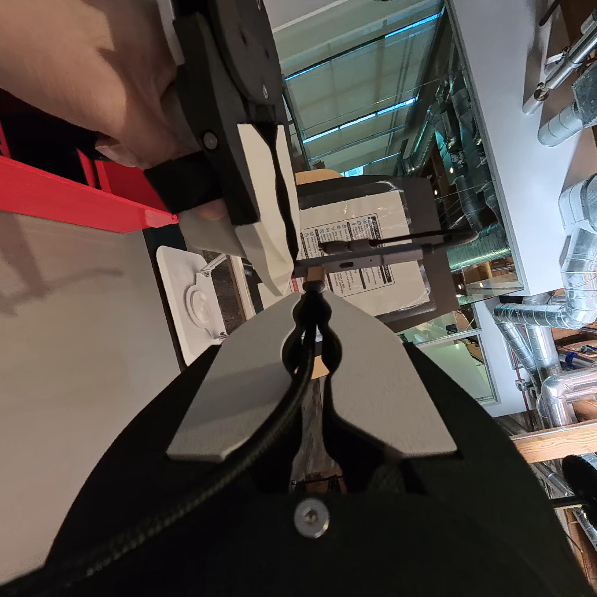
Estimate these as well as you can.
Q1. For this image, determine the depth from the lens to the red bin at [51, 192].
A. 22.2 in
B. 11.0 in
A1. B

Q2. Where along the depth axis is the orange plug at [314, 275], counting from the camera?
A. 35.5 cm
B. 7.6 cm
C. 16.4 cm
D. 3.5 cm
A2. C

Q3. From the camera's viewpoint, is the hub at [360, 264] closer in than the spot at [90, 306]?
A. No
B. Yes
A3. B

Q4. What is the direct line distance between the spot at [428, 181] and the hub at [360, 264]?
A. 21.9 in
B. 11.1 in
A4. A

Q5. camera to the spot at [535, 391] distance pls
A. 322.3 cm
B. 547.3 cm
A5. A

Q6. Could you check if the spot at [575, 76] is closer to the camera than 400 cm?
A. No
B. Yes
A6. B

